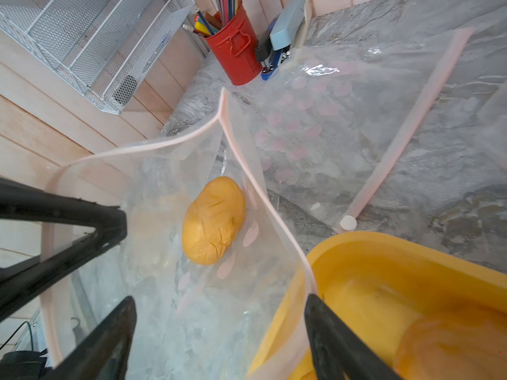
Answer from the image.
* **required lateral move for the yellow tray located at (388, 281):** Right
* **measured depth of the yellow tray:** 187 mm
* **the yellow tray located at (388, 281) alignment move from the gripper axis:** 145 mm to the right, then 65 mm down
